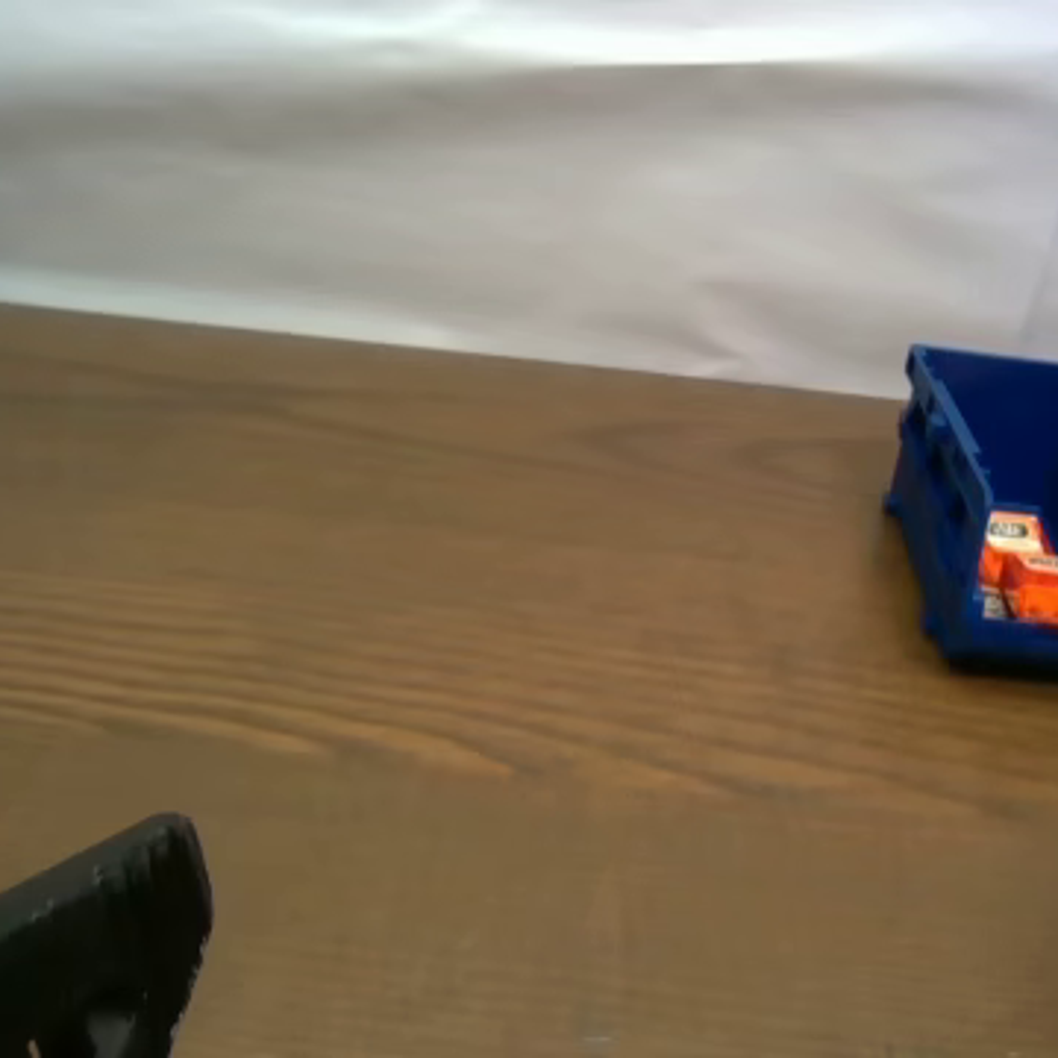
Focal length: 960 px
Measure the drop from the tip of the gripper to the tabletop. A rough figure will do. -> Approximately 16 cm.
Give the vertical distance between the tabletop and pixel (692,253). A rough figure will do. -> Approximately 8 cm.
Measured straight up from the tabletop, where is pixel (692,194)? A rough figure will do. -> Approximately 11 cm.
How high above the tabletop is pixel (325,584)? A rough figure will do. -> Approximately 0 cm.
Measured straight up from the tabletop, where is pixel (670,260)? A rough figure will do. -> Approximately 7 cm.
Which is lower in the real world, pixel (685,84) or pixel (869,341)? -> Pixel (869,341).
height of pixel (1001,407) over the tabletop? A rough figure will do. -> Approximately 6 cm.
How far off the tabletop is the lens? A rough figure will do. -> Approximately 24 cm.
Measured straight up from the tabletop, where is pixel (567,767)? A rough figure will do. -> Approximately 0 cm.
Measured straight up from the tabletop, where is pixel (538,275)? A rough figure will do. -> Approximately 5 cm.
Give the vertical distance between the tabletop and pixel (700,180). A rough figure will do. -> Approximately 12 cm.
